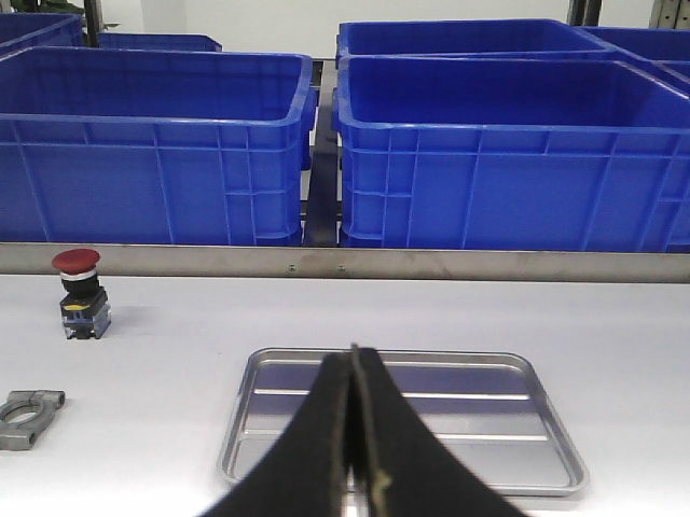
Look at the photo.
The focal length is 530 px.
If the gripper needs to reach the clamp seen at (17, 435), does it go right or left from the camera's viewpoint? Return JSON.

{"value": "left"}

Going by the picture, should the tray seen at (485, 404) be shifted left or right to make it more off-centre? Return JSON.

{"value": "right"}

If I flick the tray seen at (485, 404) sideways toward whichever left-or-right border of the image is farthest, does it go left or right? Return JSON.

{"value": "left"}

